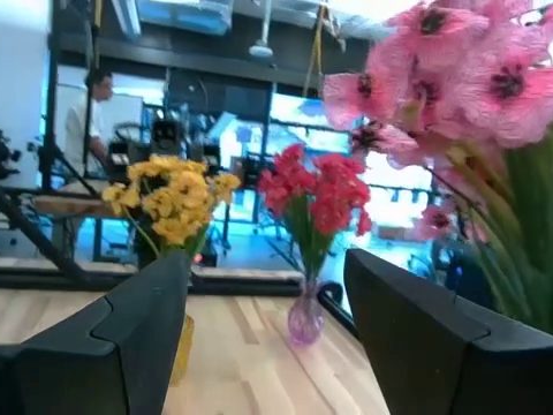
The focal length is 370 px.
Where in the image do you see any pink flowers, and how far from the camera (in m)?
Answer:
(x=484, y=81), 0.147 m
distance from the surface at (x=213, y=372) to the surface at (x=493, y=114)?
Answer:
0.482 m.
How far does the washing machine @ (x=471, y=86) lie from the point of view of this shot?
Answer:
No washing machine in this image.
